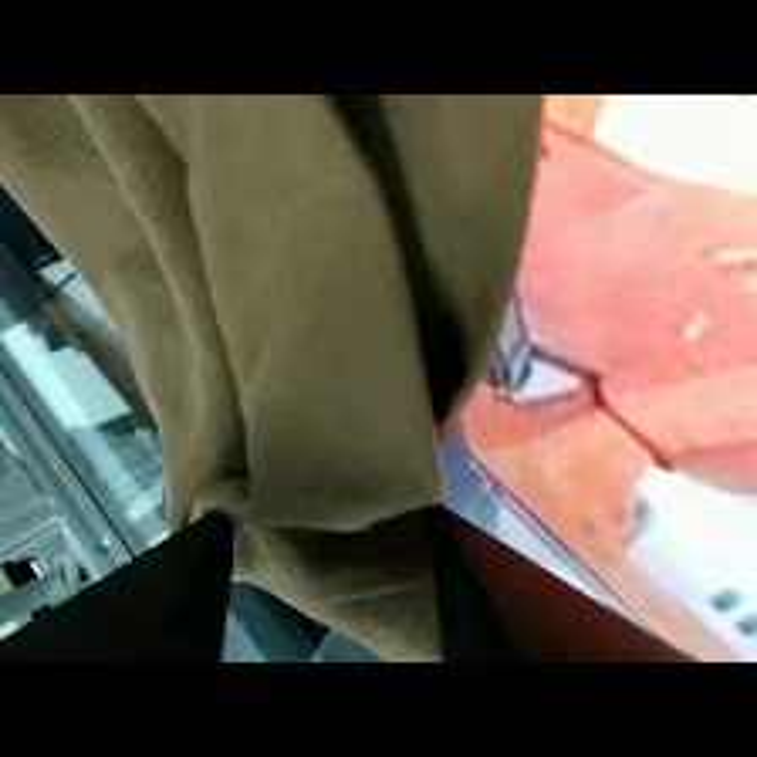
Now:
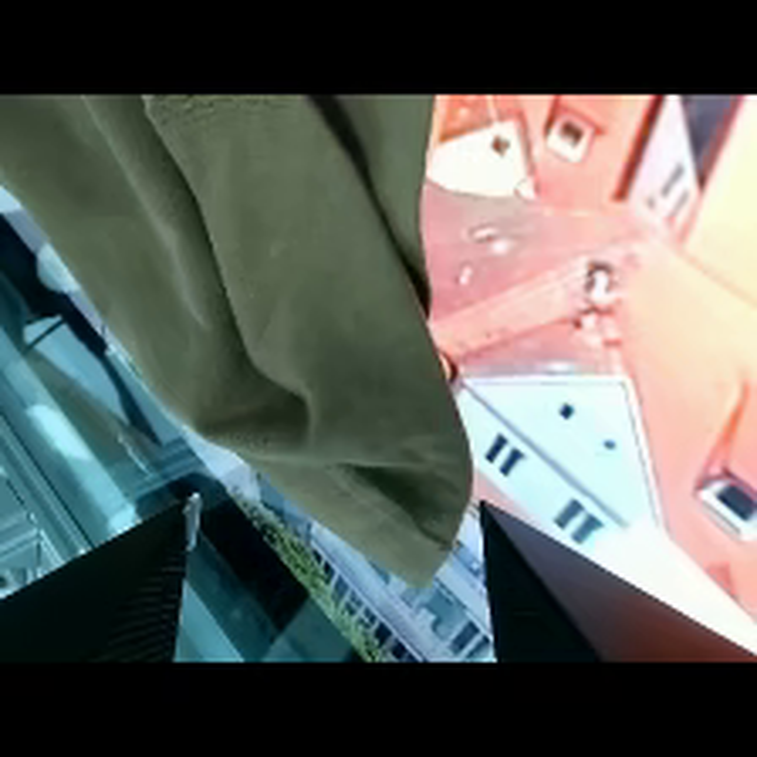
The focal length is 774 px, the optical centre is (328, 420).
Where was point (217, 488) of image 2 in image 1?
hidden
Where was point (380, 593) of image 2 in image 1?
hidden
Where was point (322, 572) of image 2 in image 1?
hidden
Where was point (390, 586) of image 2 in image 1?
hidden
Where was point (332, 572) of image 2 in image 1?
hidden
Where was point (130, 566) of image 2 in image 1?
on the gripper
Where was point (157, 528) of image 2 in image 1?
on the gripper
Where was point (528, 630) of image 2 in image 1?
on the gripper
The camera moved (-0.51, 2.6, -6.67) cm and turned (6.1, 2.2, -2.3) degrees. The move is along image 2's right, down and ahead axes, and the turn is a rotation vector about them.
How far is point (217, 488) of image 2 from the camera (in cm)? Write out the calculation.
Match in image 1: hidden, so can't triangulate
Estimated depth ≈ 35.5 cm
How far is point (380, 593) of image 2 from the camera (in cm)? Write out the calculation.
Match in image 1: hidden, so can't triangulate
Estimated depth ≈ 29.0 cm
